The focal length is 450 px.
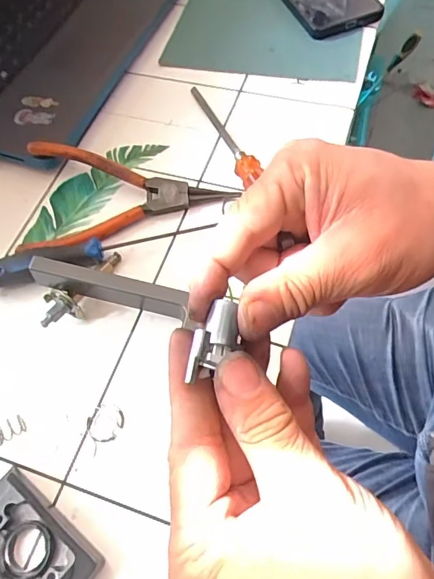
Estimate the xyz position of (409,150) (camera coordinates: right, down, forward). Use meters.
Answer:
(0.619, -0.445, 1.442)

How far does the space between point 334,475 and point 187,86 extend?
38.0 centimetres

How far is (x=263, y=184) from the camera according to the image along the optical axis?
18.1cm

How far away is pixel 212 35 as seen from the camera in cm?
56.8

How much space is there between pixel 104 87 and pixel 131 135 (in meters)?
0.061

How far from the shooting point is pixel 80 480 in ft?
0.861

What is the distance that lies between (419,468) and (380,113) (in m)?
1.266

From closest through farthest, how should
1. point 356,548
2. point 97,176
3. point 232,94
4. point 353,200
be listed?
point 356,548
point 353,200
point 97,176
point 232,94

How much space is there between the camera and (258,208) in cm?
17.7

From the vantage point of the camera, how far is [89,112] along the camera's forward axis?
1.324ft

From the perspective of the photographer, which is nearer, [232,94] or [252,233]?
[252,233]

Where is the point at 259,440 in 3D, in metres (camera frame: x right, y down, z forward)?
(0.014, 0.049, 0.147)

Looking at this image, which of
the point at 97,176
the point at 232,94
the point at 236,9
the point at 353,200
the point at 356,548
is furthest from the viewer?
the point at 236,9

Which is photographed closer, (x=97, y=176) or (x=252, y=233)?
(x=252, y=233)

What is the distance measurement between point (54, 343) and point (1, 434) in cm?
6.3

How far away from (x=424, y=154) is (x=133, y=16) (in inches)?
50.04

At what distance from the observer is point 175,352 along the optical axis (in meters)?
0.167

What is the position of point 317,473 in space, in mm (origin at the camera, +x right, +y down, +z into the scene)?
(31, 56, 137)

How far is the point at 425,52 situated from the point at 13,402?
58.56 inches

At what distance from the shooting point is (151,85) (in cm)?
42.6

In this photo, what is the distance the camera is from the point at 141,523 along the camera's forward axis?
0.250m

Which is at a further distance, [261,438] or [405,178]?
[405,178]

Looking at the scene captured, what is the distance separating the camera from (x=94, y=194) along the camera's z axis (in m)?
0.363
